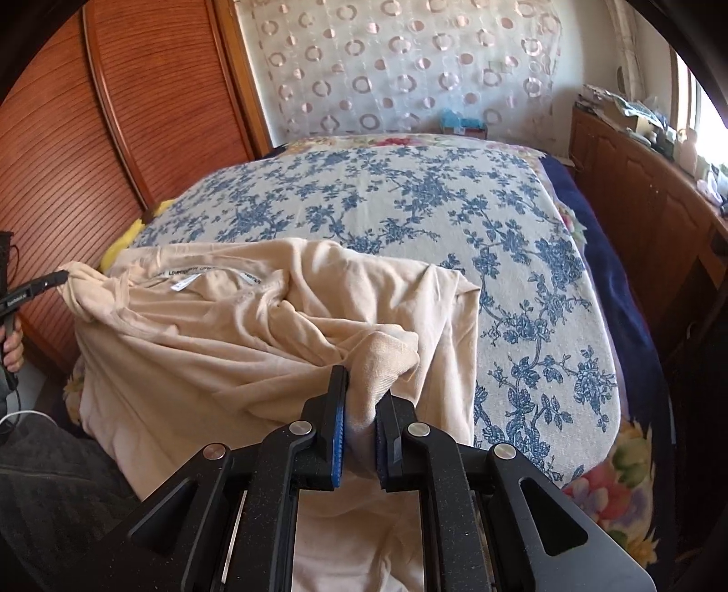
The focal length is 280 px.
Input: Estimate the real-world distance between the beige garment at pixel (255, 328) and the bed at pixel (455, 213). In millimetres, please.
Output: ~221 millimetres
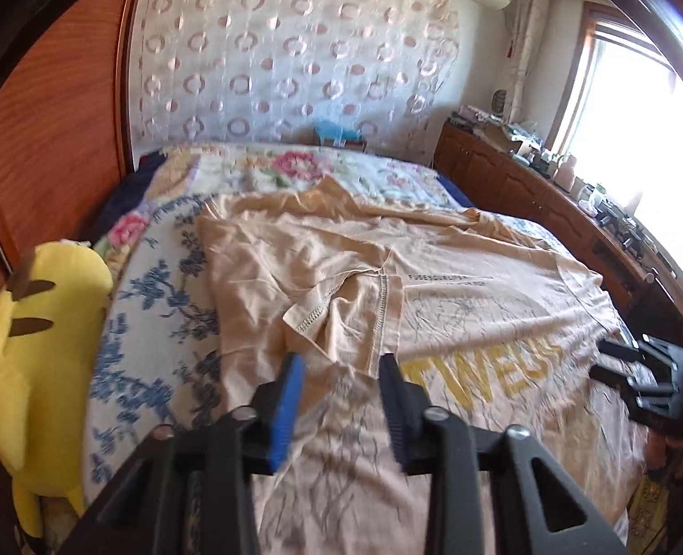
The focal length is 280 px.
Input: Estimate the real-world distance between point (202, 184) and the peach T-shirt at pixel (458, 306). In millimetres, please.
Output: ~869 millimetres
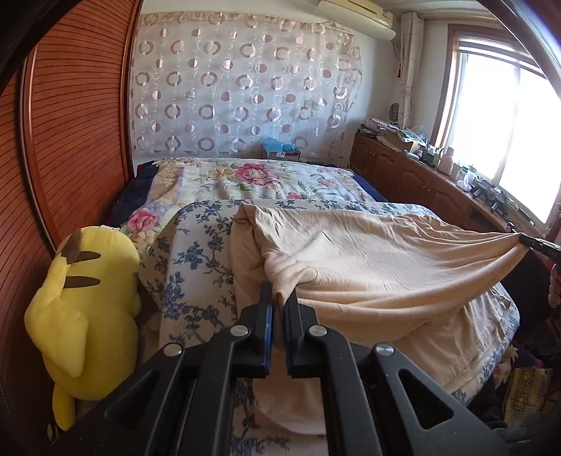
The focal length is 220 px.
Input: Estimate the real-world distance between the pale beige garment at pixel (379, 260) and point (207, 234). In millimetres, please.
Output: ~262 millimetres
